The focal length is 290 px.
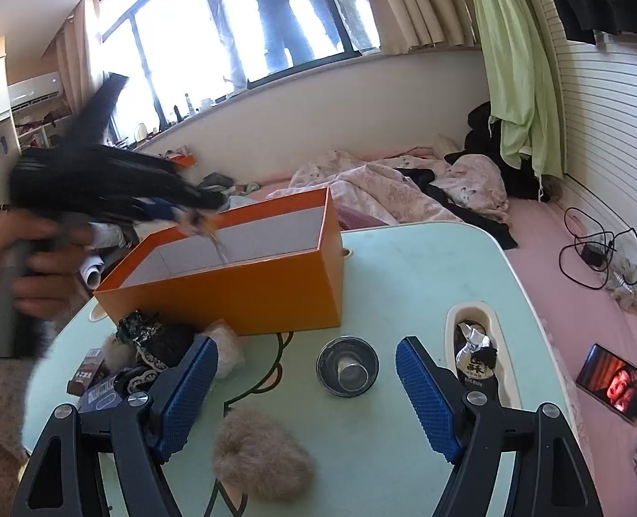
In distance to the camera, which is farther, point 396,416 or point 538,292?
point 538,292

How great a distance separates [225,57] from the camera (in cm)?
132.2

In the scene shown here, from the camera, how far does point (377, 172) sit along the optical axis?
706mm

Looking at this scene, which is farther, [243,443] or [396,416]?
[396,416]

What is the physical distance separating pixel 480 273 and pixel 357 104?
1.301 metres

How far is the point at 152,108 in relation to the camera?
1.593 metres

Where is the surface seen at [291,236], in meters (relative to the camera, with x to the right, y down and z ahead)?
(-0.028, -0.023, 0.291)

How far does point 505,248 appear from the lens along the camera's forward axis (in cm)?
60.8

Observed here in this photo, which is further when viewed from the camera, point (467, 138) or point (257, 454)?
point (467, 138)

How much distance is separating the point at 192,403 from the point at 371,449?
0.093 metres

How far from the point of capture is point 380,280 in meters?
0.240

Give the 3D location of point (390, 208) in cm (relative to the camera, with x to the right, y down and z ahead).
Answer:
(17.6, -12.3, 68.0)

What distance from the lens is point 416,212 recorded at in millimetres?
641

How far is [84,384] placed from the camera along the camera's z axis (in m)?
0.170

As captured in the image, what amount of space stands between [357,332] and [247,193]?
57.66 inches

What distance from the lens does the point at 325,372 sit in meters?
0.152

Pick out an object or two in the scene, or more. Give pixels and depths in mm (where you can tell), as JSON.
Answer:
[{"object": "bed", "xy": [552, 229]}, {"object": "crumpled black wrapper", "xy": [476, 358], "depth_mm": 154}, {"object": "phone", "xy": [615, 383]}, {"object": "orange box", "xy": [232, 289], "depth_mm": 191}, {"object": "round clear lid", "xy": [347, 365]}, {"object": "wide window", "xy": [232, 16]}]

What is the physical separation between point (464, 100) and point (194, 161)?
1550 millimetres
